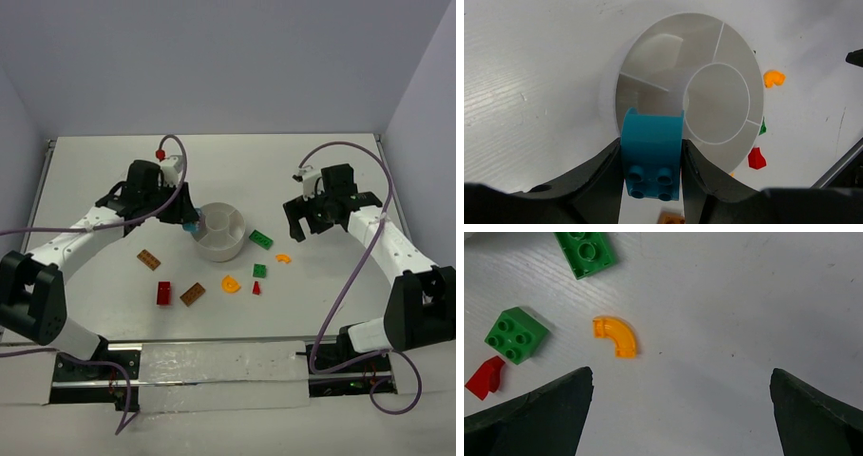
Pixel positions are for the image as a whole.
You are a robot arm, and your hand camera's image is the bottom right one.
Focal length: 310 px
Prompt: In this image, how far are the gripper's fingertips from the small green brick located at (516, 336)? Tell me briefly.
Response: I estimate 15.5 cm.

